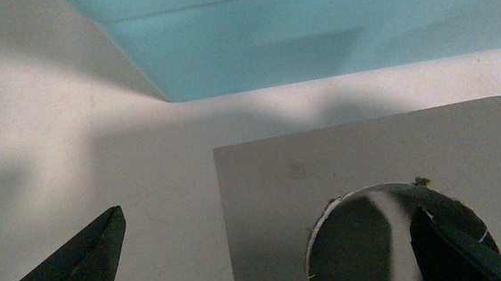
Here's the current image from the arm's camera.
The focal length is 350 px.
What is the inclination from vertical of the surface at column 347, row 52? 7 degrees
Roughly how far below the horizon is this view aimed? 73 degrees
